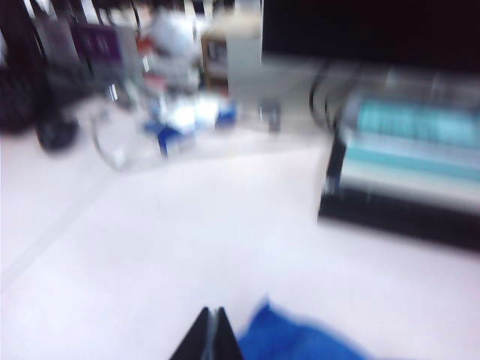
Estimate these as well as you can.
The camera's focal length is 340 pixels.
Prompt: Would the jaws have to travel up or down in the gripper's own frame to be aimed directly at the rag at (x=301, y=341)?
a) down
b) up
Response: a

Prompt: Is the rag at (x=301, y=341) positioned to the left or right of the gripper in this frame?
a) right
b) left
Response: a

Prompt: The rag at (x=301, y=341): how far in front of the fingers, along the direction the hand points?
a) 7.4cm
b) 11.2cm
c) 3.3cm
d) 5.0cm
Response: b

